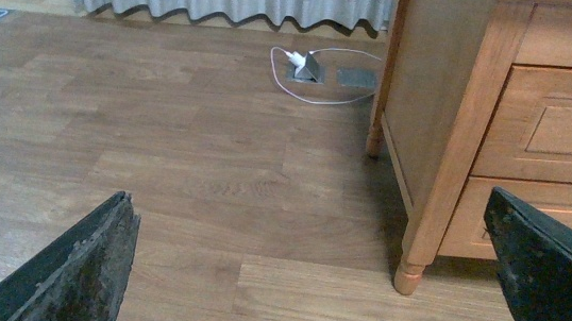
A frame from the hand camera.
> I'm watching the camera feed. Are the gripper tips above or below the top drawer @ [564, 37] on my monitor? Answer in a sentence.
The gripper tips appear below the top drawer @ [564, 37] in the picture.
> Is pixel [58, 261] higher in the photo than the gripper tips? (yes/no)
No.
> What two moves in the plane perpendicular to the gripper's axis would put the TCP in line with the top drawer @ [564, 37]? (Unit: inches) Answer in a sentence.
To center the top drawer @ [564, 37] on the tool axis, the gripper moves 11.2 inches right and 2.6 inches down.
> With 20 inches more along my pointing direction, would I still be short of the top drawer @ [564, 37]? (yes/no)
no
